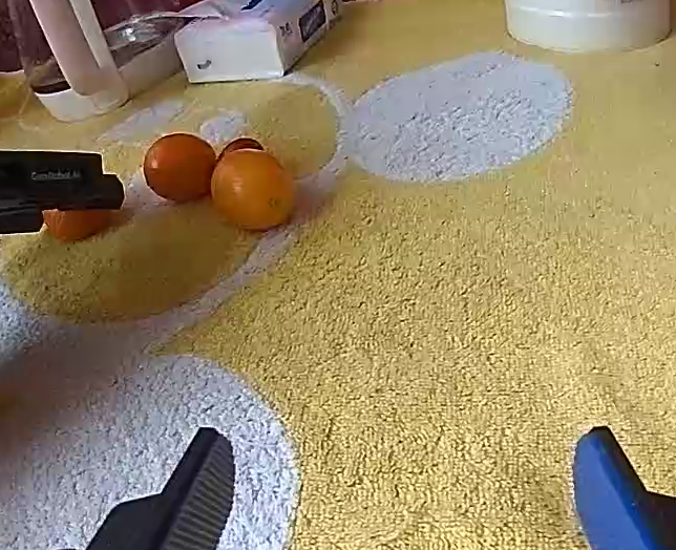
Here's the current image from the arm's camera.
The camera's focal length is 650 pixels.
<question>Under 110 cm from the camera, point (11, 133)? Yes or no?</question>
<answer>yes</answer>
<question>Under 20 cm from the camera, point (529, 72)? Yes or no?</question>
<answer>no</answer>
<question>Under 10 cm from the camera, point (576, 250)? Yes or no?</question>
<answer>no</answer>
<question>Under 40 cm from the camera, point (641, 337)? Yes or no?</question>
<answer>yes</answer>
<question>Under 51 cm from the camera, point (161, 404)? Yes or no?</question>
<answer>yes</answer>
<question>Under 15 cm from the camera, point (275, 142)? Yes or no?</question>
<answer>no</answer>
